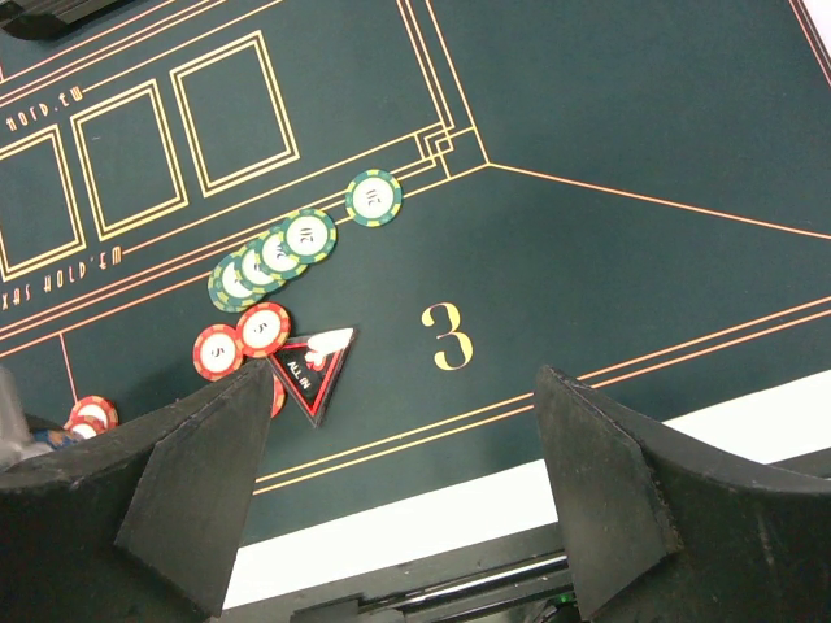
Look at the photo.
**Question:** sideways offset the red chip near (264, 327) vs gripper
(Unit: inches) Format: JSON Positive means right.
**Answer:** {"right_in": -3.9}

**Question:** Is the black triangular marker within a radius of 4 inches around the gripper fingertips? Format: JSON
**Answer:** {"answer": false}

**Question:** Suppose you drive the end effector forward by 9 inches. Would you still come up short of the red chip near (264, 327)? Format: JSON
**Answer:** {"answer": false}

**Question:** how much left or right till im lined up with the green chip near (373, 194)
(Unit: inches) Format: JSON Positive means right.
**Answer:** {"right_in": -0.9}

